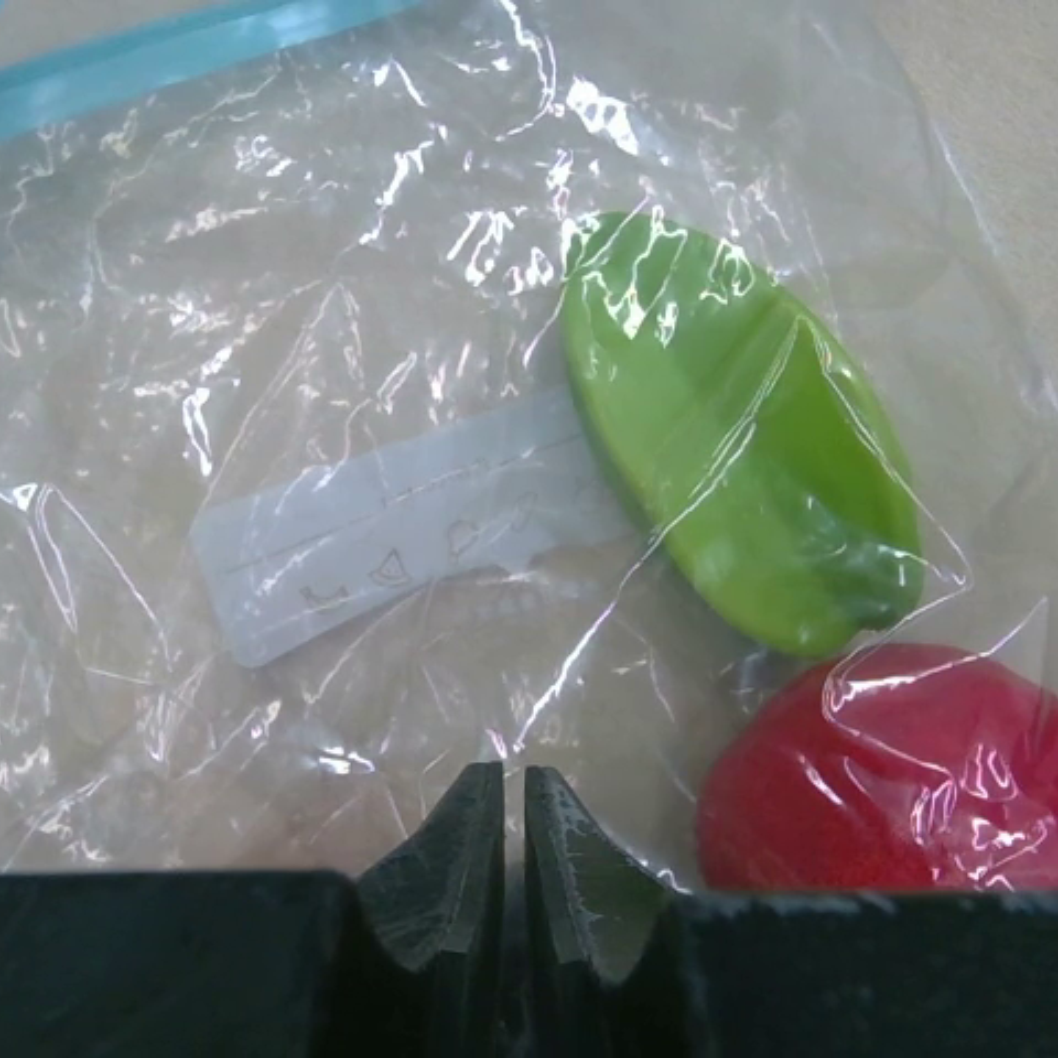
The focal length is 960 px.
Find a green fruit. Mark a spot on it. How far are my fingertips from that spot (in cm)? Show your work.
Where the fingertips would meet: pixel (513, 777), depth ≈ 14.6 cm
Green fruit: pixel (735, 417), depth ≈ 17.2 cm
Ahead = object depth - fingertip depth = 17.2 - 14.6 = 2.6 cm
Right of the fingertips ≈ 3.9 cm
Down from the fingertips ≈ -5.8 cm
Straight-line distance = sqrt(ahead^2 + right^2 + down^2) = sqrt(2.6^2 + 3.9^2 + (-5.8)^2) = 7.5 cm
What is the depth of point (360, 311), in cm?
21.6
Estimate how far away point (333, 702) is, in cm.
20.9
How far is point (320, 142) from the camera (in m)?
0.219
